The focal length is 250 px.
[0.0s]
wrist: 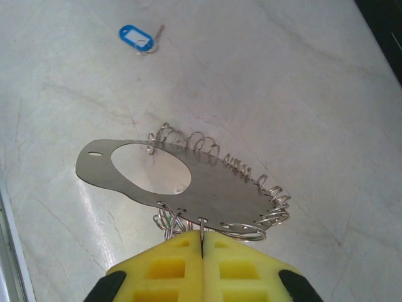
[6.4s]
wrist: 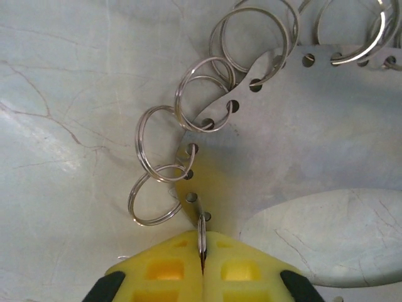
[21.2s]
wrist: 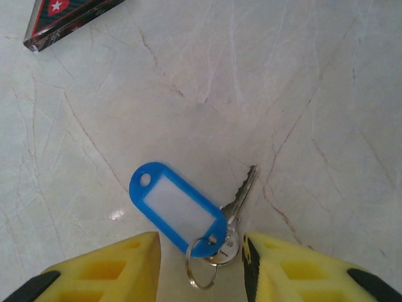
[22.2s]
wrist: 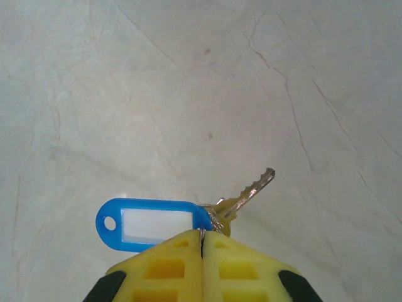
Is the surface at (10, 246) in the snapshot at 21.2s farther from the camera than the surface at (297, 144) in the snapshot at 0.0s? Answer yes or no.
No
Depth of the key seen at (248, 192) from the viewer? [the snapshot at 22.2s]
143 mm
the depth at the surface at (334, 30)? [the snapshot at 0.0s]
289 mm
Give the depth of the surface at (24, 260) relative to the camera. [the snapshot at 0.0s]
238 mm
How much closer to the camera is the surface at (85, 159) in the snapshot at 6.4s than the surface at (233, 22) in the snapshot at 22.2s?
91 mm
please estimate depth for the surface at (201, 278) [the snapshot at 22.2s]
61 mm
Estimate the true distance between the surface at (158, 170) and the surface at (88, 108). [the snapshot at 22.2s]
72 mm
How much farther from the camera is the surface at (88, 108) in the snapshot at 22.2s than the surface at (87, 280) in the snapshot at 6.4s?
83 mm
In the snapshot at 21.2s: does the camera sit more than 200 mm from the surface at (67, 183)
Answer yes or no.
No
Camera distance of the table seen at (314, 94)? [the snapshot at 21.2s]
102 mm
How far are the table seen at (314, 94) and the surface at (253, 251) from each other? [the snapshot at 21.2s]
68 mm
